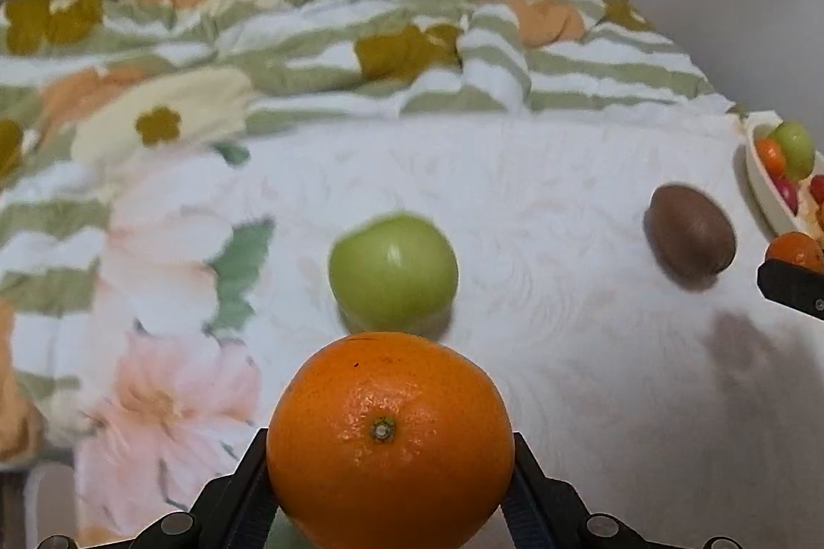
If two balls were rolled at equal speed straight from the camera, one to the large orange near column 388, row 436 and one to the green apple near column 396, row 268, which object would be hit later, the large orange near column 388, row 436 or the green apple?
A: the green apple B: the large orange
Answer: A
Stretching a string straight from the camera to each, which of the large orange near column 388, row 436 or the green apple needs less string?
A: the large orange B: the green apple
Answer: A
